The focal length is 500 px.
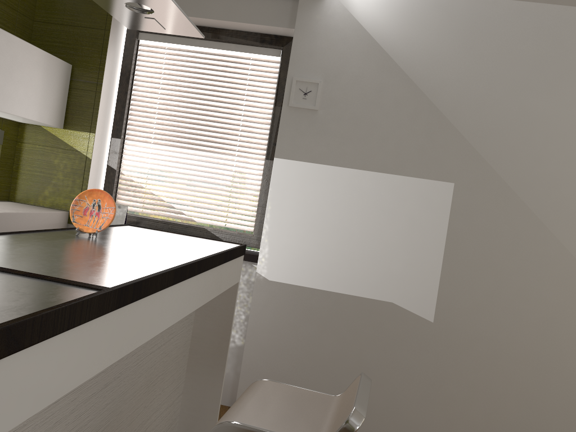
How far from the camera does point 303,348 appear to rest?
10.1 feet

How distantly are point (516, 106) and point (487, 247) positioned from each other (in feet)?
2.76

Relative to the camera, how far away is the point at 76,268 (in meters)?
1.34

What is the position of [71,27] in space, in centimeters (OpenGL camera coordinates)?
(-146, 127, -337)

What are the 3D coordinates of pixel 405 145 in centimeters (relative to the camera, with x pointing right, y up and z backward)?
(70, 42, -299)

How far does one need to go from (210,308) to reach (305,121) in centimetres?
127

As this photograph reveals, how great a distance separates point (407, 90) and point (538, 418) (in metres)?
2.08

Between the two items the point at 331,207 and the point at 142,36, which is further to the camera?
the point at 142,36

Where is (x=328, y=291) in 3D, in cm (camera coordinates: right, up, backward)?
(25, -46, -306)

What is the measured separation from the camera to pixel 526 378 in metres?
2.93

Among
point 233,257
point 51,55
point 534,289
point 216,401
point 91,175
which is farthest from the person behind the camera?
point 91,175

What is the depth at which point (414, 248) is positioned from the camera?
9.83 ft

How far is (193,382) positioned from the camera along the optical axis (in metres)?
2.62

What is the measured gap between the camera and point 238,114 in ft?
11.2

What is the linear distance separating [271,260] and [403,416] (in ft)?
4.05

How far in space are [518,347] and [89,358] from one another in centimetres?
261

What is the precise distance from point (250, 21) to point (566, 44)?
189 centimetres

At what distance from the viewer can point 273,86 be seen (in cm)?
341

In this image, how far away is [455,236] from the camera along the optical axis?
117 inches

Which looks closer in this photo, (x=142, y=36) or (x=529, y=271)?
(x=529, y=271)

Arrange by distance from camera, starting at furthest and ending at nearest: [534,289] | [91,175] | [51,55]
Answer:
[91,175] → [51,55] → [534,289]

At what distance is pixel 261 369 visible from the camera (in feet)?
10.2

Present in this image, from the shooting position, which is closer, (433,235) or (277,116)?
(433,235)
